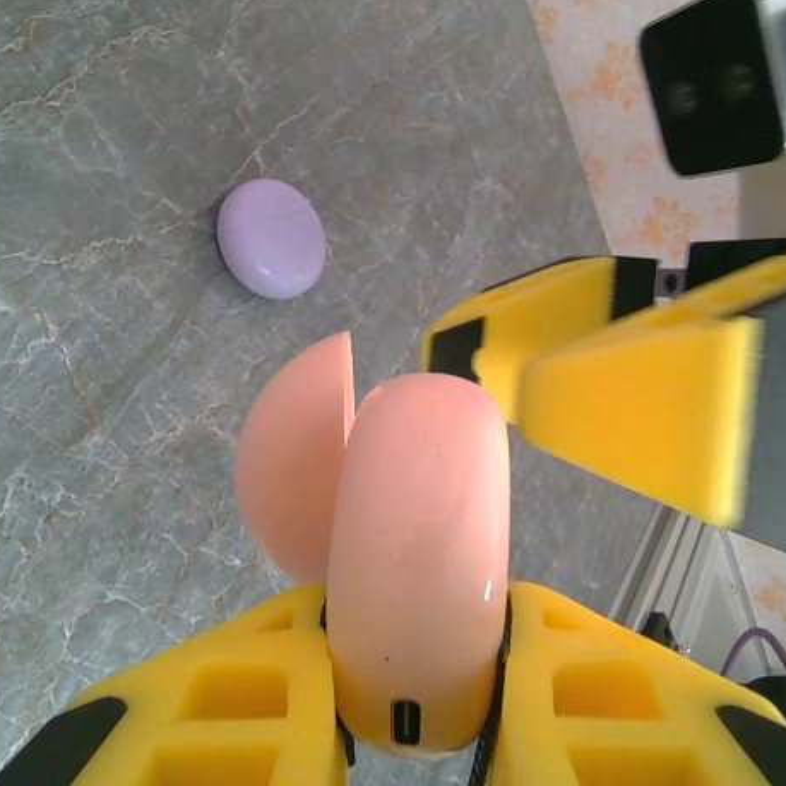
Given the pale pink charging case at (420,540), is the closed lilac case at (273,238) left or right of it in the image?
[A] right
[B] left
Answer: B
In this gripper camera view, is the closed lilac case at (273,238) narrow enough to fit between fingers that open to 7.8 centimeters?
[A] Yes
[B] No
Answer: A
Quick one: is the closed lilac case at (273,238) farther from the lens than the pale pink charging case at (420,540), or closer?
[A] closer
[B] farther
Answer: B
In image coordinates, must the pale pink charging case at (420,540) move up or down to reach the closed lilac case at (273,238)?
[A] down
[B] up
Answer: B
